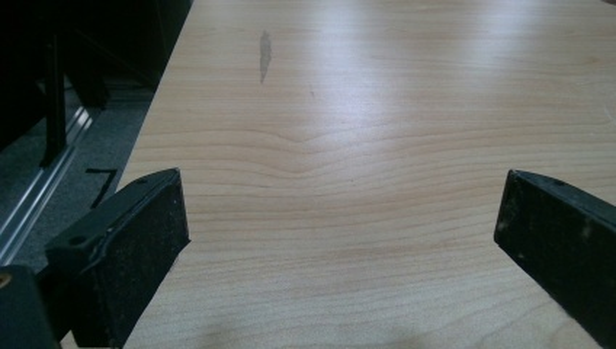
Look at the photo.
<question>Find the distance between pixel (439, 66) and the camera.</question>
<answer>289 mm</answer>
<question>Find the distance between pixel (160, 29) and the camera.</question>
<answer>1172 mm</answer>
<question>Find the distance between pixel (160, 32) and the camera.</question>
<answer>1180 mm</answer>
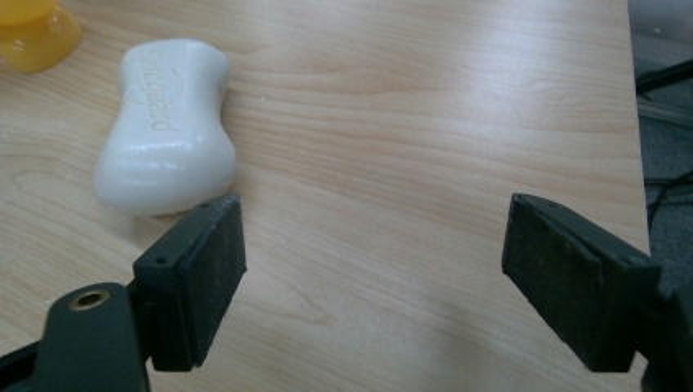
<question>Find the distance between pixel (496, 253) and the camera.</question>
<answer>130 mm</answer>
<question>Find the distance between pixel (286, 151) and the camera.</question>
<answer>161 mm</answer>
<question>Find the distance between pixel (141, 138) and the camera.</question>
<answer>124 mm</answer>
